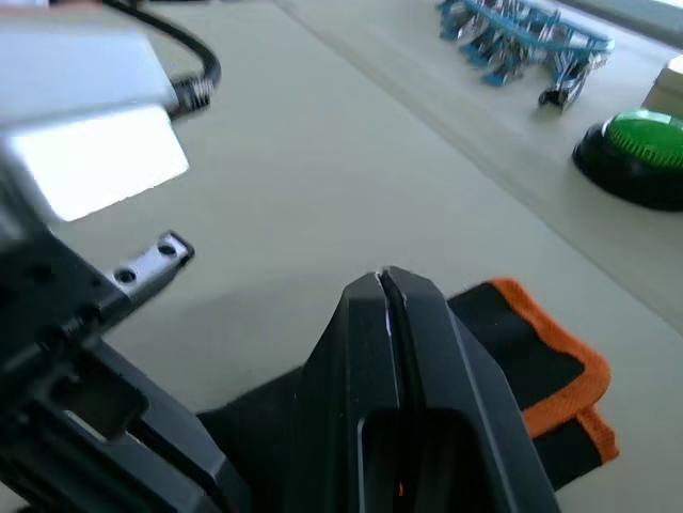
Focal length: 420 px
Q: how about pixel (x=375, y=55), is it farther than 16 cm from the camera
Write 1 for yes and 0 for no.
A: 1
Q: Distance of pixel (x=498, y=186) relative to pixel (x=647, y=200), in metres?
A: 0.078 m
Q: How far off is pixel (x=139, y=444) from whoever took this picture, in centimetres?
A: 9.3 cm
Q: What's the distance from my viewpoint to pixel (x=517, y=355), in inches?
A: 5.7 in
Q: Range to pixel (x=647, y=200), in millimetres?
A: 223 mm
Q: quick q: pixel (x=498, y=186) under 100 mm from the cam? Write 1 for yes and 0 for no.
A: 0
